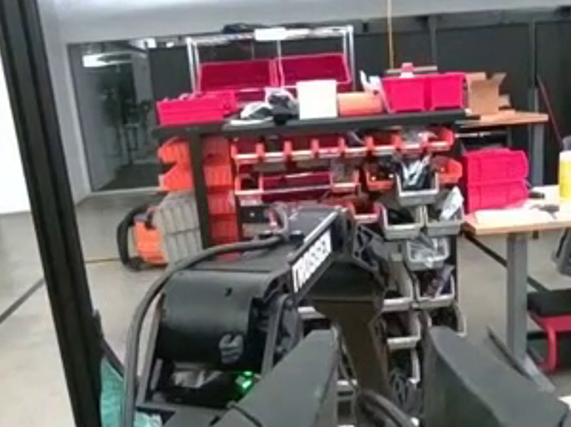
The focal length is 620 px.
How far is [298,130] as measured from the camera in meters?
2.31

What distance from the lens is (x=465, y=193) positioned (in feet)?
8.10

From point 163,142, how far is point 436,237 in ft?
4.11

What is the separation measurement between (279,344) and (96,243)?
5.02 m

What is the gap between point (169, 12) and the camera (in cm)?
530.9

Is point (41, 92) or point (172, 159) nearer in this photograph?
point (41, 92)

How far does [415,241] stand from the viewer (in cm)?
234.6

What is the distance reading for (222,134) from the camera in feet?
8.05

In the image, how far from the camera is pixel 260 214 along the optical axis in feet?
8.15

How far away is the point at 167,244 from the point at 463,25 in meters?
3.23

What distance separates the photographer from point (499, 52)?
15.950 feet

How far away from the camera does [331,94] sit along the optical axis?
2327mm

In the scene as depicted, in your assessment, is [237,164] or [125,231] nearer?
[237,164]

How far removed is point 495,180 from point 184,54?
112.29 inches

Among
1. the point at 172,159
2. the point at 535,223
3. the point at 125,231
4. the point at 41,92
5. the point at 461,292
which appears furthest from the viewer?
the point at 125,231

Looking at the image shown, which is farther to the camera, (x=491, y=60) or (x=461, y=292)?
(x=491, y=60)

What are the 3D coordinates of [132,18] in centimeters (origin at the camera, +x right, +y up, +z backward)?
(-127.1, 162.8, -531.8)

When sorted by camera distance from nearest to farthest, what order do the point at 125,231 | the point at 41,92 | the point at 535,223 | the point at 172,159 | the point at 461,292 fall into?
the point at 41,92 < the point at 535,223 < the point at 172,159 < the point at 461,292 < the point at 125,231

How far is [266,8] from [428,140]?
3.33m

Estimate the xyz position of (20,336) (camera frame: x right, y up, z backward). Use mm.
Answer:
(-1562, -729, -3668)

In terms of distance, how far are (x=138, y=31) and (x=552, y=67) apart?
3400mm

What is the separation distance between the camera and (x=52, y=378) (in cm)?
308.7

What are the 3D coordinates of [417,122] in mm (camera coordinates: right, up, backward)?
(489, 334, -2285)
